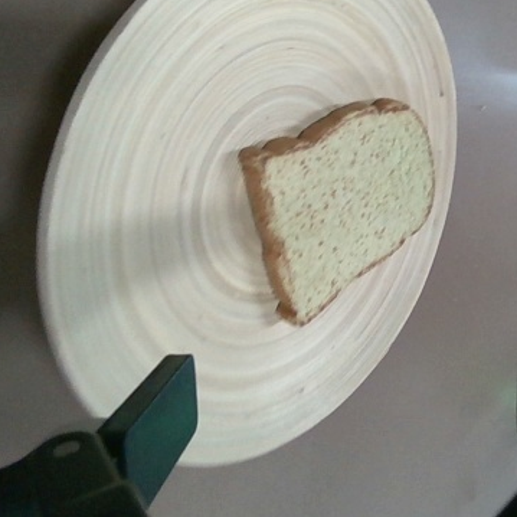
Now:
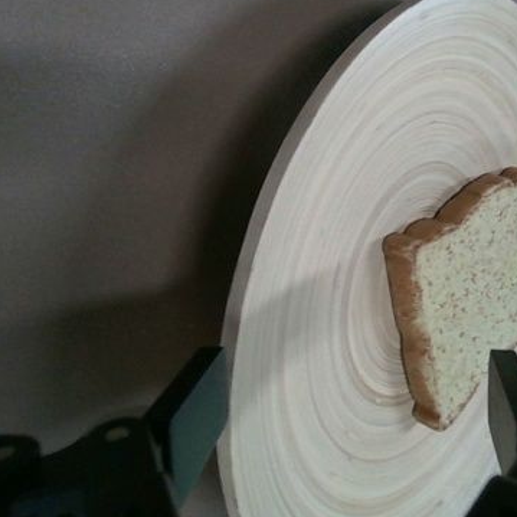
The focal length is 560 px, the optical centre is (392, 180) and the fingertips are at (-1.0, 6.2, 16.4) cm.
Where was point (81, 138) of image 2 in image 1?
out of view
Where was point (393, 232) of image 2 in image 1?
[251, 146]
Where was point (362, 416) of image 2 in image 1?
[218, 307]
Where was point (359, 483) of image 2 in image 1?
[214, 361]
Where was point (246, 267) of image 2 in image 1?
[60, 150]
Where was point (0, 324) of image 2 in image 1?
out of view
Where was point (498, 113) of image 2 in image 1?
[366, 45]
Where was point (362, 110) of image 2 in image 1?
[196, 27]
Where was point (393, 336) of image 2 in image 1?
[254, 241]
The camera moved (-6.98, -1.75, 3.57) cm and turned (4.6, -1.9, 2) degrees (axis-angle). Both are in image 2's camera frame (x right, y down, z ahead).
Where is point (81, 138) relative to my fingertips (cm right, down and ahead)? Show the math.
In image 1: out of view, so can't triangulate
Depth by eye ≈ 16.8 cm
Right of the camera = (x − centre x) × depth ÷ focal length = (81 − 392) × 16.8 ÷ 560 = -9.3 cm
Down from the camera = (y − centre y) × depth ÷ focal length = (138 − 180) × 16.8 ÷ 560 = -1.3 cm
From the fingertips = (right, down, depth) − fingertips = (-9.3, -1.3, 16.8) − (-1.0, 6.2, 16.4) = (-8.3, -7.5, 0.4) cm
Between the fingers? no
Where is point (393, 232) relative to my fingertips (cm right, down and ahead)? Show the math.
In image 1: (251, 146)
Lens distortion: small
Corrected for the turn = (251, 146) rotated by (-4.6, 1.9, -2) degrees = (270, 196)
Shift in x = 270 − 393 = -123 px
Pixels from centre = 270 − 392 = -122 px
Depth = (focal length × move right − pixels from centre × move ahead) ÷ shift = (560 × (-6.98) − (-122) × 3.57) ÷ (-123) = (-3908.8 − (-435.54)) ÷ (-123) = -3473.26 ÷ (-123) = 28.2 cm
Right of the camera = (x − centre x) × depth ÷ focal length = (393 − 392) × 28.2 ÷ 560 = 0.1 cm
Down from the camera = (y − centre y) × depth ÷ focal length = (232 − 180) × 28.2 ÷ 560 = 2.6 cm
From the fingertips = (right, down, depth) − fingertips = (0.1, 2.6, 28.2) − (-1.0, 6.2, 16.4) = (1.1, -3.6, 11.8) cm
Between the fingers? no
